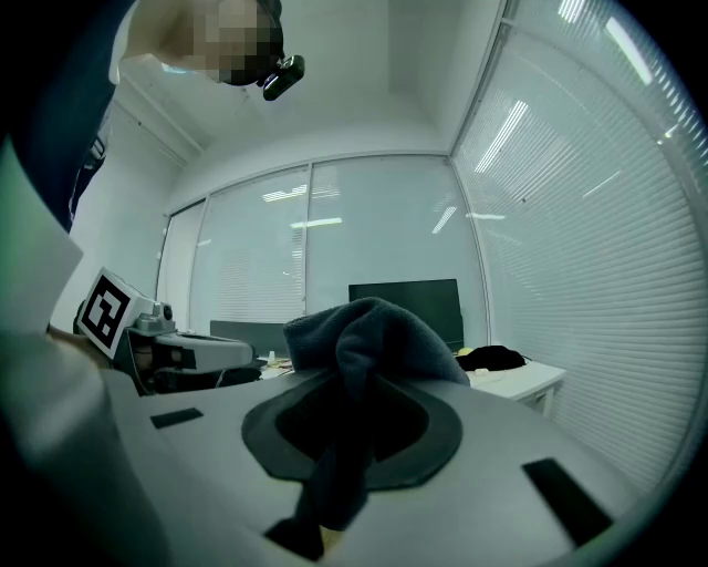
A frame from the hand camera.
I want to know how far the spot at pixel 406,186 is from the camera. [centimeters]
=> 120.7
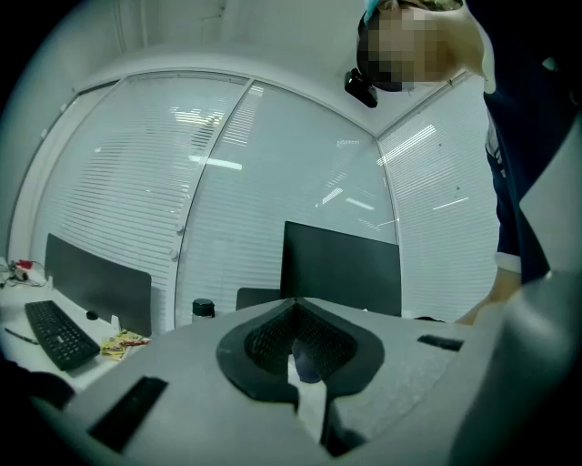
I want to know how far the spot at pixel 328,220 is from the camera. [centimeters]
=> 69.0
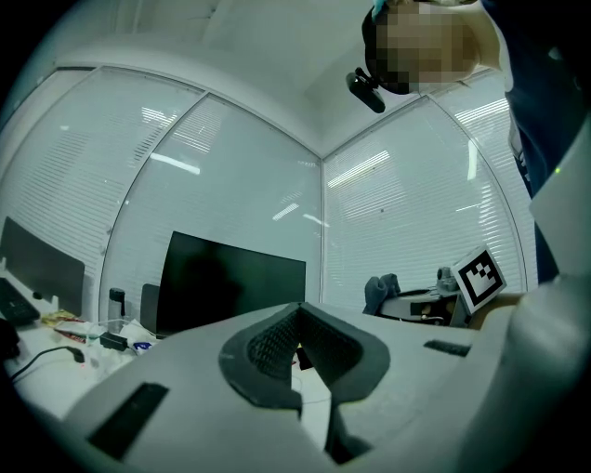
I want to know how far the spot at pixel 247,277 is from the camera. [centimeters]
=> 53.9
